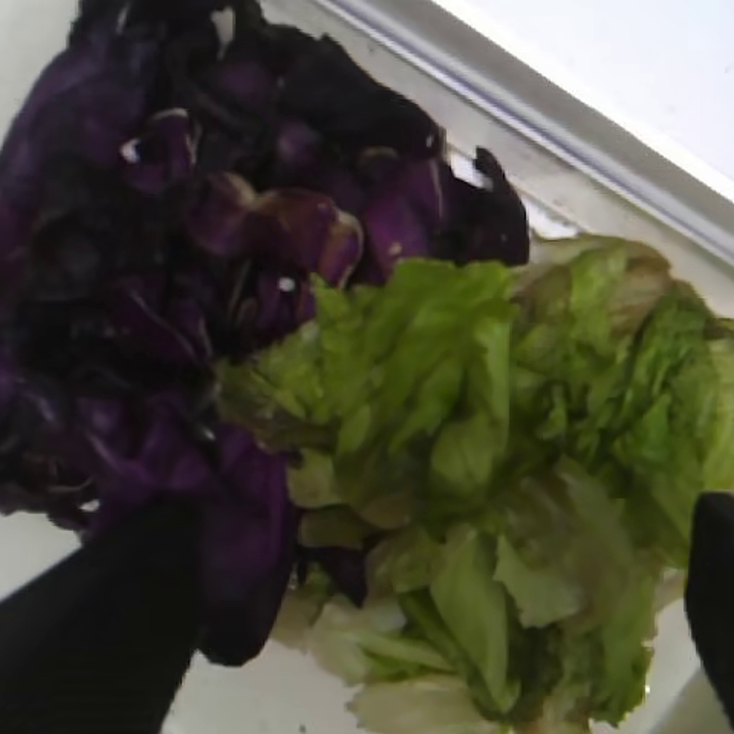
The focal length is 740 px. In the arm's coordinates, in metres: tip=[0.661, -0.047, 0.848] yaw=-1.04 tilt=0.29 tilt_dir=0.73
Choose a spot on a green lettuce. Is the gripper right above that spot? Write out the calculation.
Green lettuce: at (468, 413)
Where the gripper would land: (453, 500)
Gap right in the picture ≈ 0.002 m
Gap up in the picture ≈ 0.017 m
Picture right, in the arm's axes = (cos(yaw), sin(yaw)) = (cos(-1.04), sin(-1.04)) = (0.506, -0.862)
Picture up, in the arm's axes = (-sin(yaw), cos(yaw)) = (0.862, 0.506)
Move = gap right · picture right + gap up · picture up = 0.002 · (0.506, -0.862) + 0.017 · (0.862, 0.506) = (0.016, 0.007) m
Target = tip + move = (0.661, -0.047) + (0.016, 0.007) = (0.677, -0.040) m
Distance to move = √(0.016² + 0.007²) = 0.017 m
Lined up (within 0.02 m)? 0.017 < 0.02, so yes
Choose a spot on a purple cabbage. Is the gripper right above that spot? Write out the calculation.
Purple cabbage: at (153, 231)
Where the gripper would land: (453, 500)
Gap right in the picture ≈ -0.064 m
Gap up in the picture ≈ 0.051 m
Picture right, in the arm's axes = (cos(yaw), sin(yaw)) = (cos(-1.04), sin(-1.04)) = (0.506, -0.862)
Picture up, in the arm's axes = (-sin(yaw), cos(yaw)) = (0.862, 0.506)
Move = gap right · picture right + gap up · picture up = -0.064 · (0.506, -0.862) + 0.051 · (0.862, 0.506) = (0.012, 0.081) m
Target = tip + move = (0.661, -0.047) + (0.012, 0.081) = (0.673, 0.034) m
Distance to move = √(0.012² + 0.081²) = 0.082 m
Lined up (within 0.02 m)? 0.082 ≥ 0.02, so no
